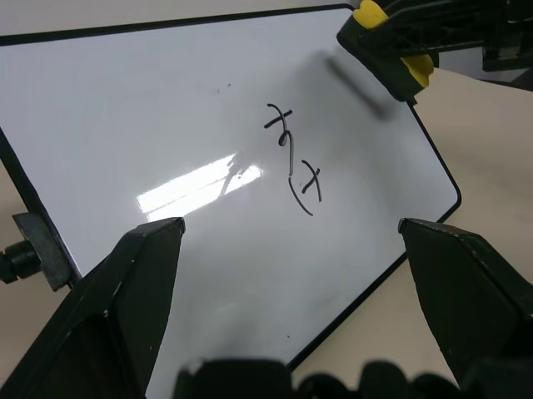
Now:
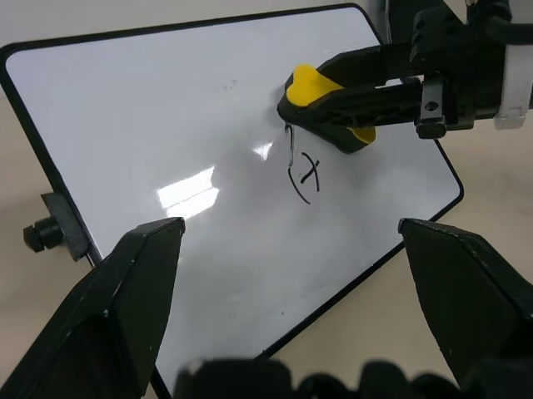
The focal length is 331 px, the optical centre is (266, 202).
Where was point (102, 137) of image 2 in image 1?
[84, 147]
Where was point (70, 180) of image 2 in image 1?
[47, 197]
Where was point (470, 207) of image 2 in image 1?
[467, 213]
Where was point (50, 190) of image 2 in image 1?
[24, 210]
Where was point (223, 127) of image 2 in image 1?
[218, 134]
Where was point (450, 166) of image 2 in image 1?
[447, 172]
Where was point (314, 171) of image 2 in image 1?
[315, 180]
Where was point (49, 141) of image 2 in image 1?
[22, 153]
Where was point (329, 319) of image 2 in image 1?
[335, 339]
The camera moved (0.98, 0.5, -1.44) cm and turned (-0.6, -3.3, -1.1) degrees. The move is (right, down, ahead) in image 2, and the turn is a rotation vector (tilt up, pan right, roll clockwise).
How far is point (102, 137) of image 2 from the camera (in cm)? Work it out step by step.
In image 1: (84, 147)
Lens distortion: small
With the camera's turn undone = (84, 147) rotated by (0.6, 3.3, 1.1) degrees = (109, 142)
Parallax in x = 109 - 102 = 7 px, too small to triangulate
Depth ≈ 15.7 cm
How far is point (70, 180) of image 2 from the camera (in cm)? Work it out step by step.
In image 1: (47, 197)
Lens distortion: small
With the camera's turn undone = (47, 197) rotated by (0.6, 3.3, 1.1) degrees = (74, 190)
Parallax in y = 190 - 180 = 10 px
Pixels from centre = 190 - 202 = -12 px
Depth = (focal length · move down - pixels from centre · move ahead) / parallax = (331 · 0.5 - (-12) · (-1.44)) / 10 = (165.5 - 17.28) / 10 = 148.22 / 10 = 14.8 cm
